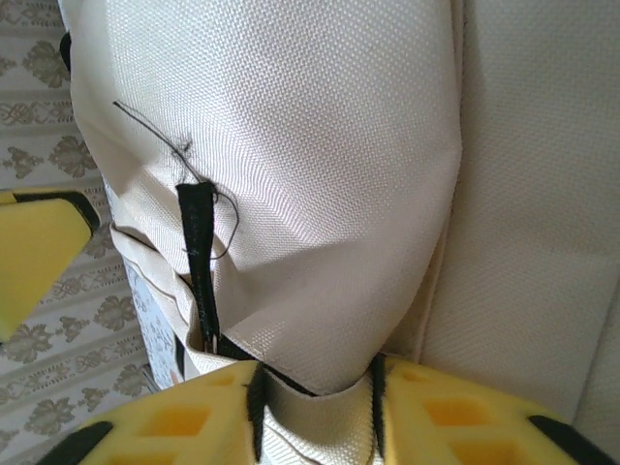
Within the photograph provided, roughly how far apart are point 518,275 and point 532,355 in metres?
0.020

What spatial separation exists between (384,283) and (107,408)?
0.792 metres

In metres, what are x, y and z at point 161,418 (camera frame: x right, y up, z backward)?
(-0.027, -0.033, -0.066)

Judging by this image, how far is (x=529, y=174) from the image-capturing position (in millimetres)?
77

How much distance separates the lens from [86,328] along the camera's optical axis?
659 millimetres

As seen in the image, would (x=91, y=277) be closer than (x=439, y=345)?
No

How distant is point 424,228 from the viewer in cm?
8.7

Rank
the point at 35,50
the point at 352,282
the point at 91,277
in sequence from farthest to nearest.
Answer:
the point at 91,277
the point at 35,50
the point at 352,282

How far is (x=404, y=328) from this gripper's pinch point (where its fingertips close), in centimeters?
2.5

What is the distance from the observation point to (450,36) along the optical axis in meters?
0.073

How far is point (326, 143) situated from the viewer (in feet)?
0.289

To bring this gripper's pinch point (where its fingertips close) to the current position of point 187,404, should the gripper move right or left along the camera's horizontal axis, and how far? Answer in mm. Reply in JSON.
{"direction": "left", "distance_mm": 24}

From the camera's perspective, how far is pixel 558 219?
0.078 metres

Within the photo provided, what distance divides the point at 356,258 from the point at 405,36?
0.162 feet

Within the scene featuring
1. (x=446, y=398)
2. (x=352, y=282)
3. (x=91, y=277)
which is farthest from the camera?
(x=91, y=277)

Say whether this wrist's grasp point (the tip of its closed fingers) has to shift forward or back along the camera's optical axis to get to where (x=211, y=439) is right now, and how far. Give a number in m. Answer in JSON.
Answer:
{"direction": "back", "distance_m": 0.035}

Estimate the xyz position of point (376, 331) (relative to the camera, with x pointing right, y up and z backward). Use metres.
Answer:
(0.016, -0.024, -0.093)

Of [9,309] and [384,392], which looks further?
[9,309]

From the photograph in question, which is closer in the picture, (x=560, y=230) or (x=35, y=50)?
(x=560, y=230)

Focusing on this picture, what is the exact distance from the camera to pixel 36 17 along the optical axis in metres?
0.565

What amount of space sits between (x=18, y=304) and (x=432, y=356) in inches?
4.32

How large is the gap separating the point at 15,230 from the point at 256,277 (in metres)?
0.066

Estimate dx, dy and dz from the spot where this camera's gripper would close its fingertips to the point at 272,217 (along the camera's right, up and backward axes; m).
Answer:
(-0.012, 0.040, -0.009)

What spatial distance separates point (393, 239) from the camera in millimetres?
89

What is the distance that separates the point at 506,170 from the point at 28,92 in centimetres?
71.1

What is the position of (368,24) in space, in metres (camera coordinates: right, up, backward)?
(0.011, 0.041, -0.074)

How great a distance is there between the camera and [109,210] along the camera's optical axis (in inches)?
25.90
